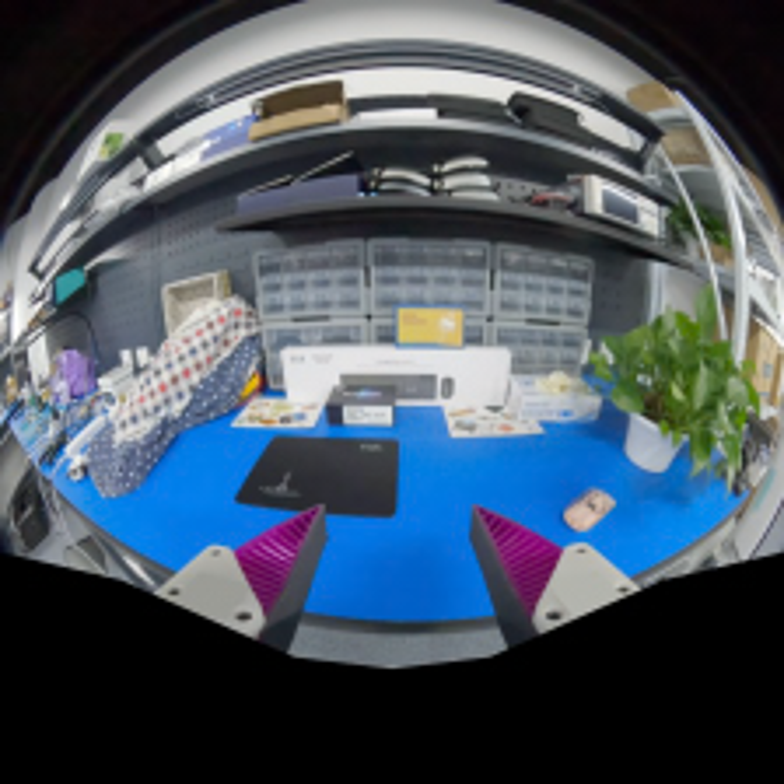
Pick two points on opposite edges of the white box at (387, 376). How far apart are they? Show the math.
Real size ≈ 53.7 cm
Opposite edges: (285, 376), (509, 376)
Apparent size = 509 − 285 = 224 px
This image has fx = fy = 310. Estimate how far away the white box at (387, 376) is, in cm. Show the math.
Distance = focal length × real size ÷ apparent size = 310 × 53.7 ÷ 224 = 74.3 cm
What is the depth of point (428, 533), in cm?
38.1
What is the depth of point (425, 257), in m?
0.65
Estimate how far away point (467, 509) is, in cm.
41.9
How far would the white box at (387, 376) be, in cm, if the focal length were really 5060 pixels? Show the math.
Distance = focal length × real size ÷ apparent size = 5060 × 53.7 ÷ 224 = 1213.0 cm
